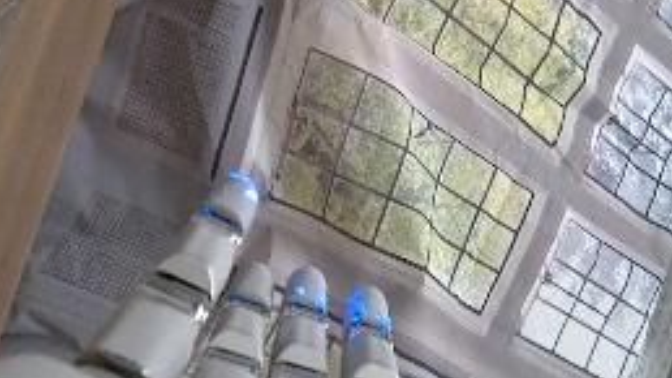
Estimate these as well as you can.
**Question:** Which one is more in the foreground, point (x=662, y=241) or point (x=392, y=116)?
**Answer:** point (x=392, y=116)

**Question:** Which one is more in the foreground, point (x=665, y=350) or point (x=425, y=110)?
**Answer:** point (x=425, y=110)

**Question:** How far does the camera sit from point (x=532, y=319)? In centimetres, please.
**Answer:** 77 centimetres

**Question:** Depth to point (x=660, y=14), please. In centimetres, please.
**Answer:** 84 centimetres

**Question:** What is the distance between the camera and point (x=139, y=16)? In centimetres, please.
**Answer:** 71 centimetres

